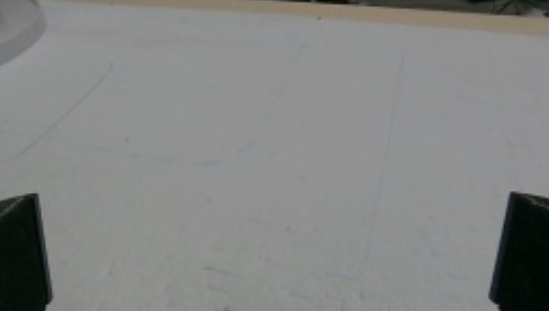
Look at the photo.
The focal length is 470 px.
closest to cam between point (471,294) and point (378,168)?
I'd say point (471,294).
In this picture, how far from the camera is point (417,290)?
About 19.3 cm.
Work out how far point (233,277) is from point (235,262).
I get 0.9 cm.
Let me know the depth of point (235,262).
20.4 cm.
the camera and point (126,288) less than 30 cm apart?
yes
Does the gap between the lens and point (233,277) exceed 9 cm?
yes
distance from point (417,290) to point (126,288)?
12.0 cm
